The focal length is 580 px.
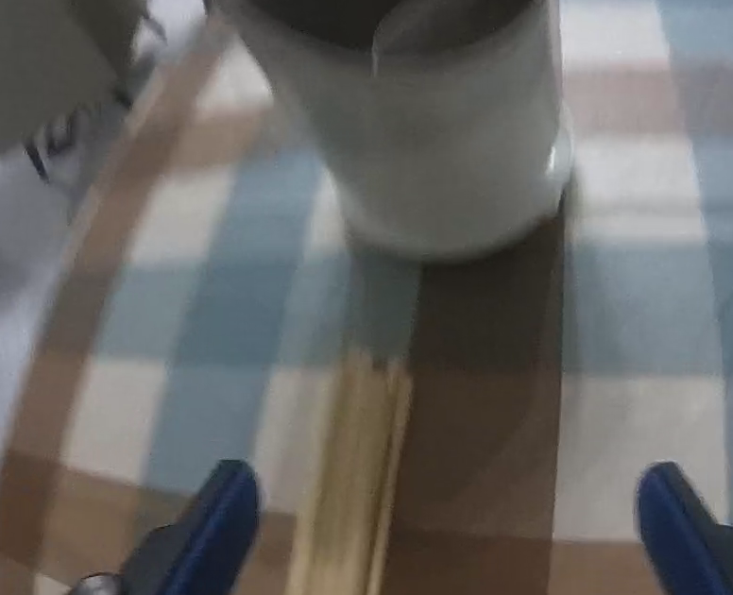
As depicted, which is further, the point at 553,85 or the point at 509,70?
the point at 553,85

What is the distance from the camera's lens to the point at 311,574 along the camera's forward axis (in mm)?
209

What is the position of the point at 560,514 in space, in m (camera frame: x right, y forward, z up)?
(0.068, 0.190, -0.078)

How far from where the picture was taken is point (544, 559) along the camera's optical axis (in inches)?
7.24

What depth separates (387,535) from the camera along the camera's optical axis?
20.8 cm

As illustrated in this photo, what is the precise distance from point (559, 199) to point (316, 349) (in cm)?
13.0

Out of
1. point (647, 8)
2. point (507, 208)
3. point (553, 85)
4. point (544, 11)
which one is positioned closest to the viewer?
point (544, 11)

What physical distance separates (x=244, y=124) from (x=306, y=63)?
0.211m

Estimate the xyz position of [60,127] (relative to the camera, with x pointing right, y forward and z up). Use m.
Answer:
(-0.734, 1.202, 0.398)

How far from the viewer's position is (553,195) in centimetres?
23.8

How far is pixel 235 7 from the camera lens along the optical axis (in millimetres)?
164

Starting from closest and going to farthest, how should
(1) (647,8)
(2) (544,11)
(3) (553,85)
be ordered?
(2) (544,11)
(3) (553,85)
(1) (647,8)

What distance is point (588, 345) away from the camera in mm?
217

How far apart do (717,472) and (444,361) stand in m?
0.117

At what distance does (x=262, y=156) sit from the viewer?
13.47 inches

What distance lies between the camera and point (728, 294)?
0.206 meters

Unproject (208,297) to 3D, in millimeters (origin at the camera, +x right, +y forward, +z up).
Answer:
(-83, 299, 0)

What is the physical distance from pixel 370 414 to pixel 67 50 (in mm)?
1007

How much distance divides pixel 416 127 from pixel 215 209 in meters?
0.180

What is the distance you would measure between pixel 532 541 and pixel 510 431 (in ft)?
0.143

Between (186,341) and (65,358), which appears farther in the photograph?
(65,358)

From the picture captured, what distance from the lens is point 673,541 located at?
0.082 metres
